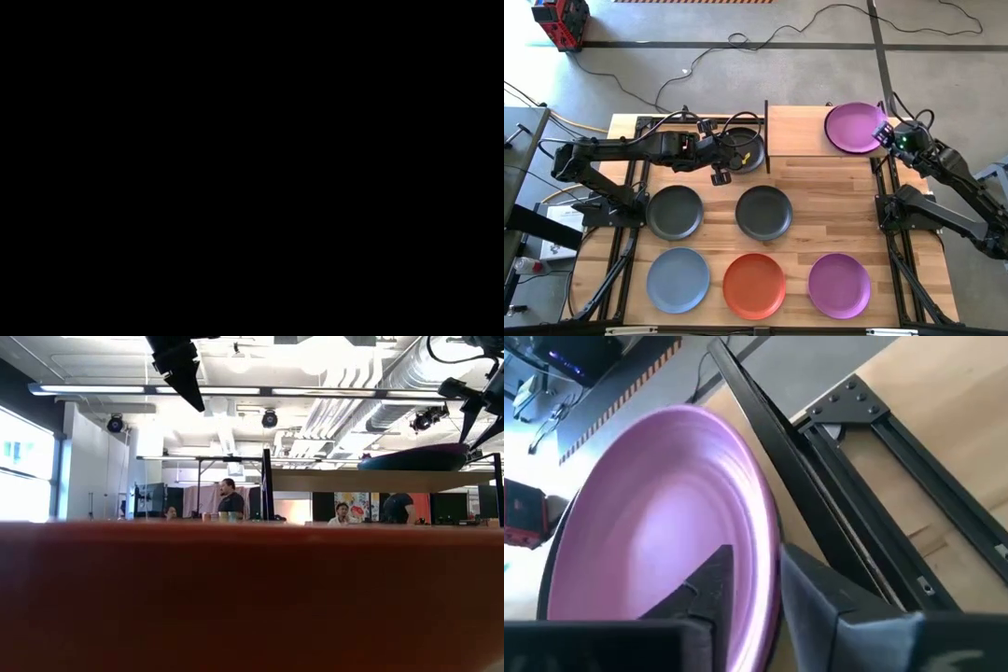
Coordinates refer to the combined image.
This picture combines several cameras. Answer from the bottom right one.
Would the gripper have to move left or right to meet the plate near (657, 533)?

left

What is the projected distance from the fingertips to the plate near (657, 533) along the approach direction (inches)? Digits only.

4.0

